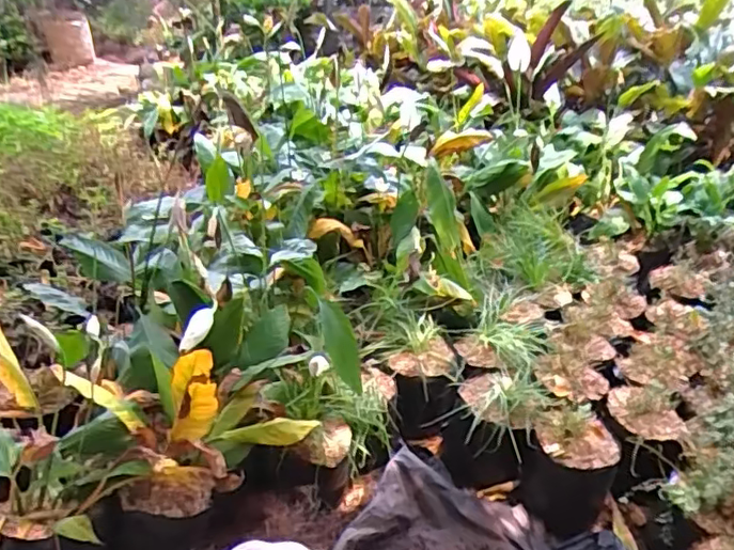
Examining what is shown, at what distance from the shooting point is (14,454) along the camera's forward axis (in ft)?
2.898

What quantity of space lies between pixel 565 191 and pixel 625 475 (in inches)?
35.97

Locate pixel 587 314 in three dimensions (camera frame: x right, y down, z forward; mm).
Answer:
(499, 90, 1401)

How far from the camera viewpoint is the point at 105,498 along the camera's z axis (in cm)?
89.6

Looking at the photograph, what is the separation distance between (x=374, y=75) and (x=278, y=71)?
39.0 cm

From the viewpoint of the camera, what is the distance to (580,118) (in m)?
1.866

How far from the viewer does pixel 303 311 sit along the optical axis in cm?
121.6

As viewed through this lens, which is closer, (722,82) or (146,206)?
(146,206)

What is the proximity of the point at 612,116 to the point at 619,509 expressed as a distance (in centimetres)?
115.6

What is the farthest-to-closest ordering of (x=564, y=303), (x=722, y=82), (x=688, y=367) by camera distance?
1. (x=722, y=82)
2. (x=564, y=303)
3. (x=688, y=367)

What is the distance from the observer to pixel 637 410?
109.6 cm

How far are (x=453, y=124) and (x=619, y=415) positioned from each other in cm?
95.6

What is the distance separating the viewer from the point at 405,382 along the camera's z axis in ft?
3.805

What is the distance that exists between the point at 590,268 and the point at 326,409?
0.804 metres

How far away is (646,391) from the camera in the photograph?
3.619 ft

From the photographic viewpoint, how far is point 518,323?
130.0cm

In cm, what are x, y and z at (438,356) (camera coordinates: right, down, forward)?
(14.0, 15.8, 121.1)

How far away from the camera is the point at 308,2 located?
2.484 metres

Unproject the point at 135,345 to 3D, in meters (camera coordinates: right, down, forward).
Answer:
(-0.370, 0.113, 1.003)

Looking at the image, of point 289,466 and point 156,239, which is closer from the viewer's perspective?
point 289,466

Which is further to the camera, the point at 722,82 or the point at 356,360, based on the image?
the point at 722,82

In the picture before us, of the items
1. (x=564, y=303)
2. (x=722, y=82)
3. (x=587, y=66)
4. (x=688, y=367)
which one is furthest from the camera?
(x=587, y=66)

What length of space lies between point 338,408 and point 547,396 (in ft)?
1.211
